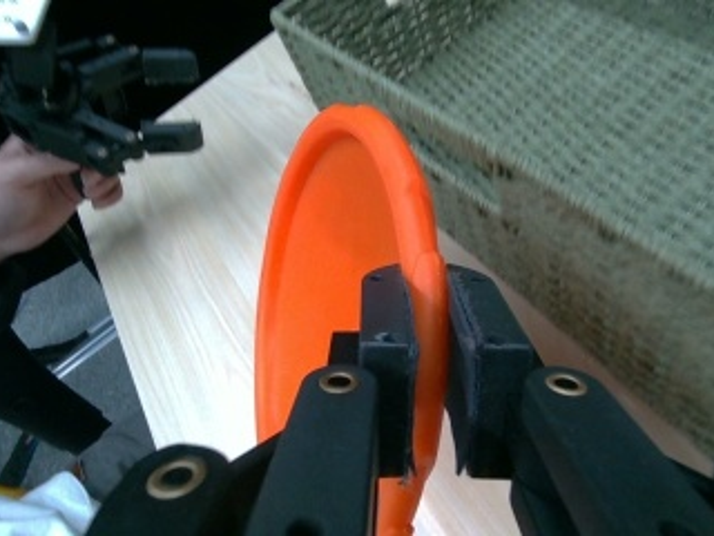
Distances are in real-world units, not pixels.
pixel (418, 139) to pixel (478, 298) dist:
20.7 centimetres
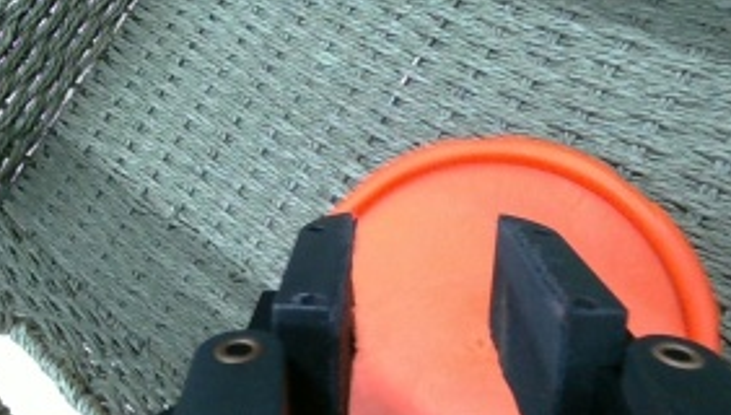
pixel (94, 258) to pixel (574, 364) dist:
27.5 centimetres
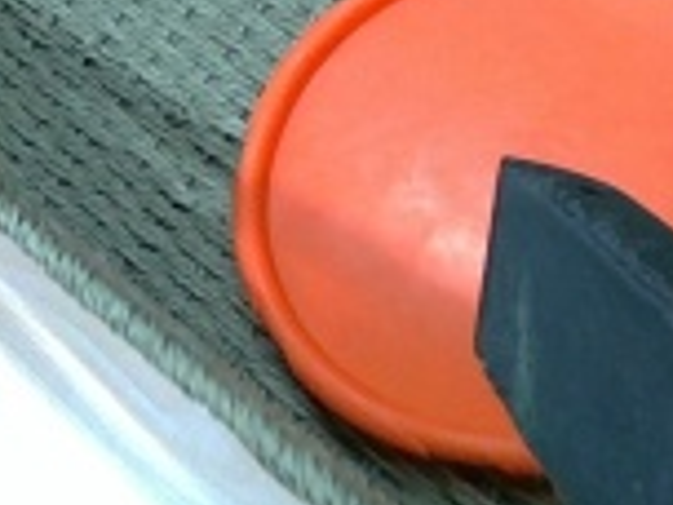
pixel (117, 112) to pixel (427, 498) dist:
16.3 centimetres
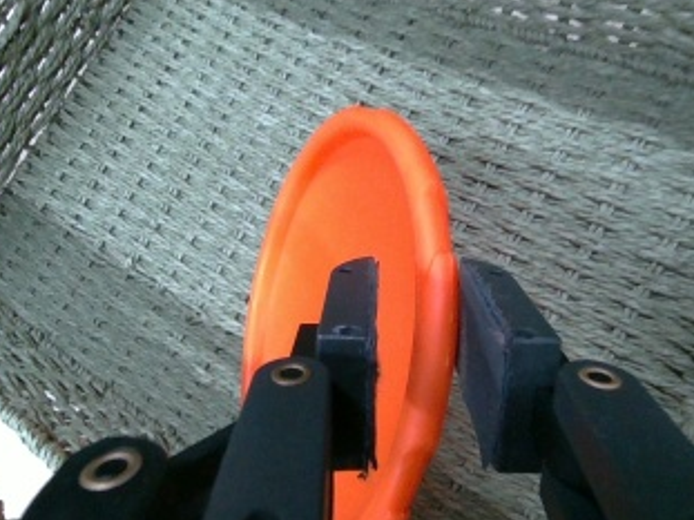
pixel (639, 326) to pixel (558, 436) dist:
14.4 centimetres
